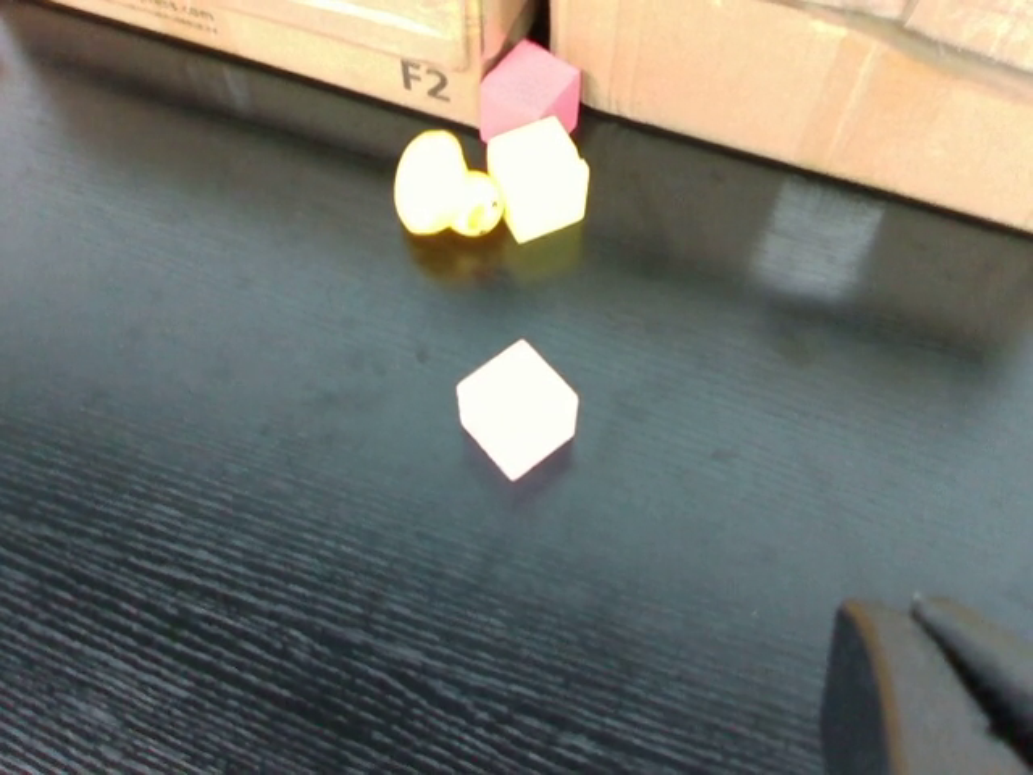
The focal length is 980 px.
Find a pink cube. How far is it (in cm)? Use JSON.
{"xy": [533, 84], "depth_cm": 48.7}
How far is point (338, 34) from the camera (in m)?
0.48
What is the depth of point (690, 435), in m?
0.42
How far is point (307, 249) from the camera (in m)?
0.47
